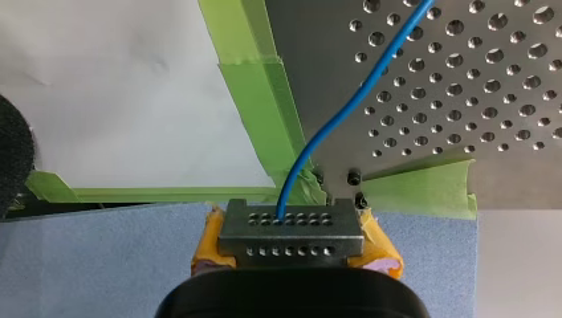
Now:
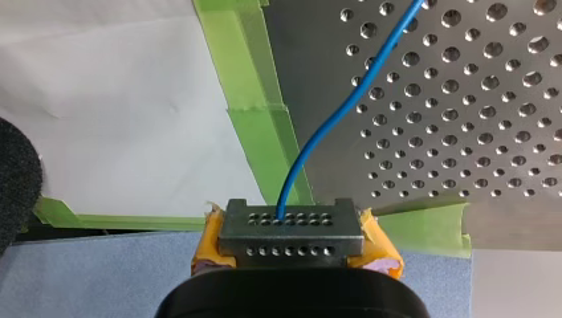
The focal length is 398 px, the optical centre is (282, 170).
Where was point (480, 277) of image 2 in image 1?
[486, 242]
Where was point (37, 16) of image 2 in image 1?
out of view
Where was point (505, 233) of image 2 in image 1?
[513, 192]
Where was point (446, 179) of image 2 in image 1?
[450, 134]
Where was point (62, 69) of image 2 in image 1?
[46, 28]
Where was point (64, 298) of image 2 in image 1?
[64, 275]
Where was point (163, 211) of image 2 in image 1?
[159, 181]
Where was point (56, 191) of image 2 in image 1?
[50, 164]
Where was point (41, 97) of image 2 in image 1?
[26, 61]
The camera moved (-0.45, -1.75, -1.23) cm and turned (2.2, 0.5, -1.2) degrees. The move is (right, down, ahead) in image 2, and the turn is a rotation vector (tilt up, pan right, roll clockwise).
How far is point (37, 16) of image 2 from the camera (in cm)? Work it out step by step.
In image 1: out of view, so can't triangulate
Estimated depth: about 26.7 cm
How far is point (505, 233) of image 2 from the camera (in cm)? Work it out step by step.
In image 1: (513, 192)
Lens distortion: small
With the camera's turn undone = (513, 192) rotated by (-2.2, -0.5, 1.2) degrees = (508, 212)
Parallax in y = 212 - 233 = -21 px
Pixels from centre = 212 - 170 = 42 px
Depth = (focal length * move down - pixels from centre * move ahead) / parallax = (398 * (-1.75) - 42 * (-1.23)) / (-21) = (-696.5 - (-51.66)) / (-21) = -644.84 / (-21) = 30.7 cm
